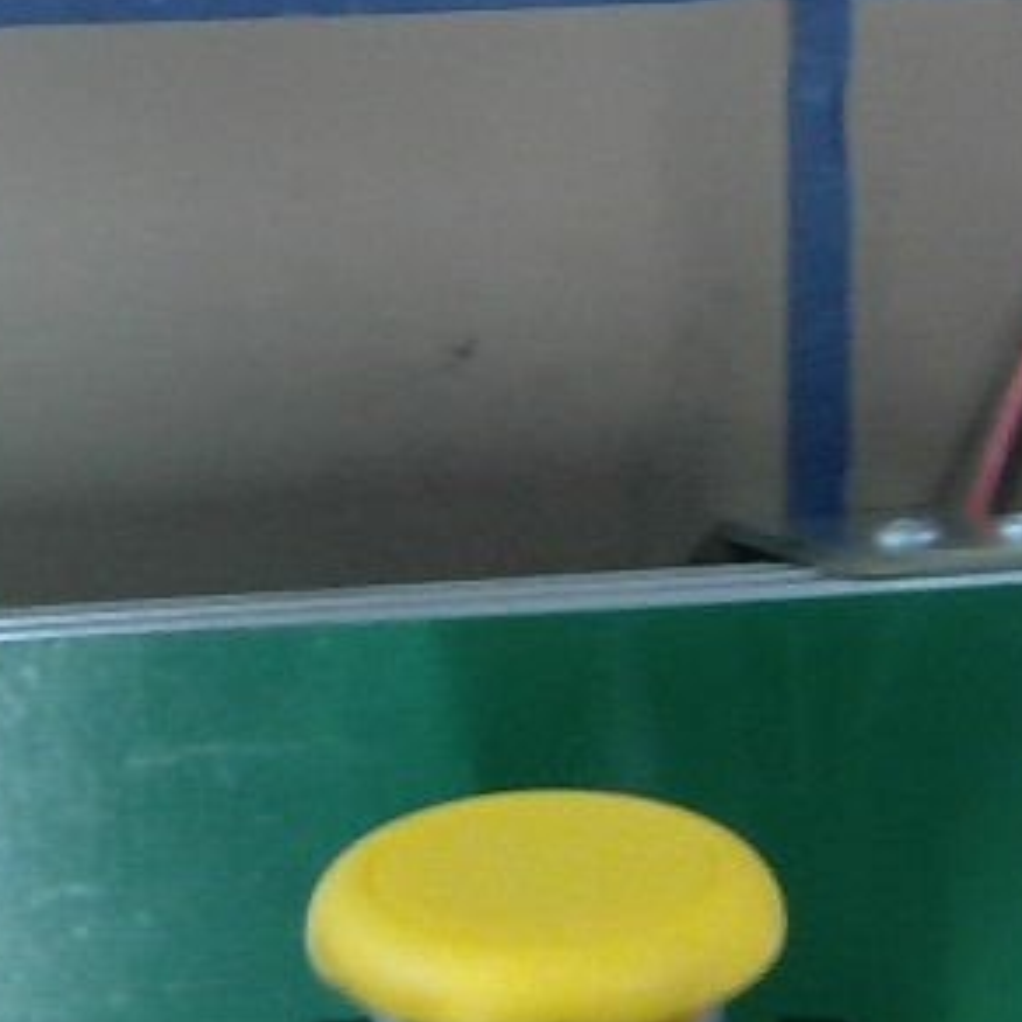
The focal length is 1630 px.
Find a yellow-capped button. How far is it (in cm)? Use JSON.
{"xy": [533, 929], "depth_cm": 14.1}
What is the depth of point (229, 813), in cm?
18.9
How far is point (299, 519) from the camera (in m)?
0.256
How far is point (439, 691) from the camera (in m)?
0.188
